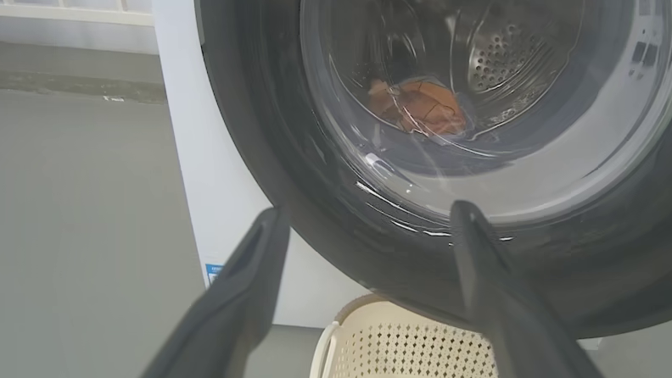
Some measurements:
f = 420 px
If you measured straight from pixel (204, 250) to pixel (500, 138) with a ruler, what would you get? Tell me briefly.
Looks like 40.9 cm.

Pixel (112, 302): less than 200 cm from camera?
Yes

checking depth order, pixel (101, 148) or pixel (162, 5) nearer the camera? Answer in a sentence.
The nearer one is pixel (162, 5).

What distance is there between pixel (624, 168) and pixel (162, 5)? Answer in a sentence.
I get 50.5 cm.

Which one's further back, pixel (204, 250) or pixel (322, 352)? Tell me briefly.
Looks like pixel (204, 250).

Where along the depth axis is pixel (624, 168), counting from the camera? Tell me briefly.
Estimated at 41.1 cm.

How far off is pixel (500, 138) from whoever took this picture? Tell me briefly.
Looks like 46.8 cm.

I'm wondering how far pixel (322, 352) is from pixel (112, 302). Tell me briefly.
Approximately 43.0 cm.

